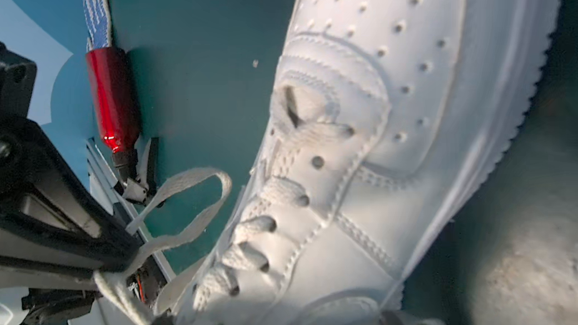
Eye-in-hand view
**If I tell someone to run a cable straight from the camera to one object, which needs more cable, the shoe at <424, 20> or the red bottle at <105, 60>? Return JSON.**
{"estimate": "the red bottle"}

**Would it be a mistake to describe the red bottle at <105, 60> as being to the right of the shoe in this photo? Return JSON.**
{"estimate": "yes"}

**In which direction, leftward or rightward from the camera, would a sideways sweep of the red bottle at <105, 60> bring it into contact with the shoe? Return JSON.**
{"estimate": "rightward"}

**Suppose a cable pulls the red bottle at <105, 60> and the shoe toward the lens at the same speed. Does the shoe arrive first? Return JSON.**
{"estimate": "yes"}

